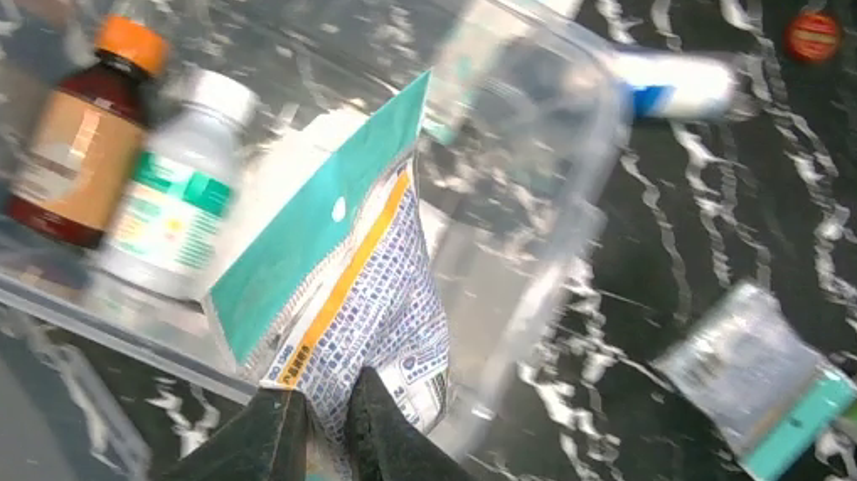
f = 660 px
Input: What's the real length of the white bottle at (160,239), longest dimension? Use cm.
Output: 9.9 cm.
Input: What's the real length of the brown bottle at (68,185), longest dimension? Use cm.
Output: 9.9 cm.
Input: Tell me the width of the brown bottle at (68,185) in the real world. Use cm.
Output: 4.0 cm.
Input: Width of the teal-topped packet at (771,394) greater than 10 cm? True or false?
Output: False.
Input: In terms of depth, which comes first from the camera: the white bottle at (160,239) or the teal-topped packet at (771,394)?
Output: The white bottle.
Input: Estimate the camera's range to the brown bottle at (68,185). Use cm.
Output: 27.5 cm.
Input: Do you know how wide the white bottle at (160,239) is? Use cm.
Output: 4.4 cm.
